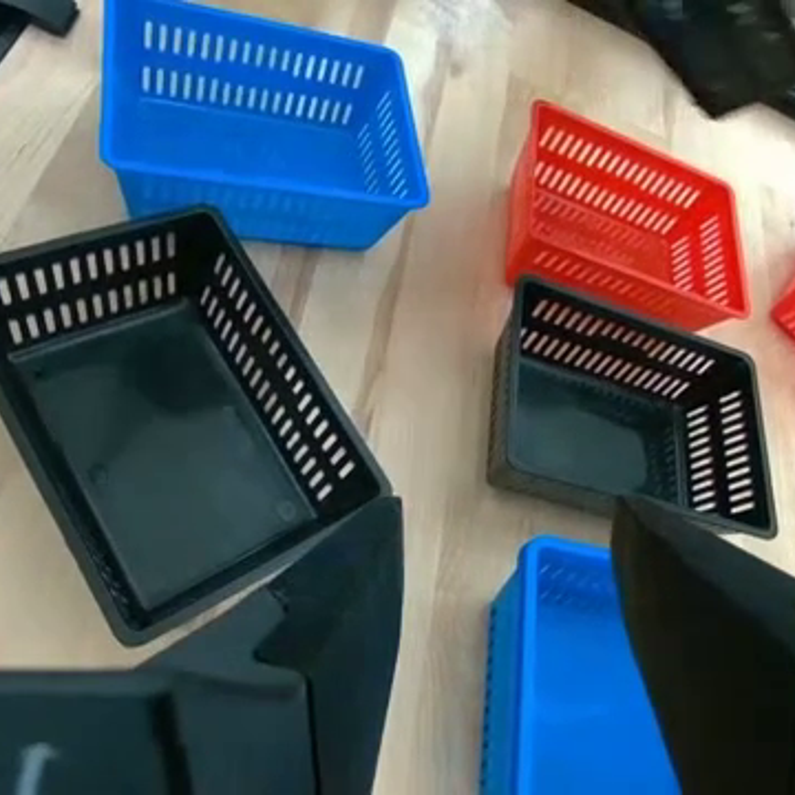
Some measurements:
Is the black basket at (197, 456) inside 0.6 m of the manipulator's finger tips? yes
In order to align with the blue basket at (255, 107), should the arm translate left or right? left
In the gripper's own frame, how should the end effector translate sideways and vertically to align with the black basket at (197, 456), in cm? left by 12; down by 8
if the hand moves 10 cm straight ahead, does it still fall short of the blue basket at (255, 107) yes
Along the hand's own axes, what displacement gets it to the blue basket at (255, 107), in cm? left by 12; up by 7; forward by 34
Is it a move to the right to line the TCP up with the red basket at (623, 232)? yes
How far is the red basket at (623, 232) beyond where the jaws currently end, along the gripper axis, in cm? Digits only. 41
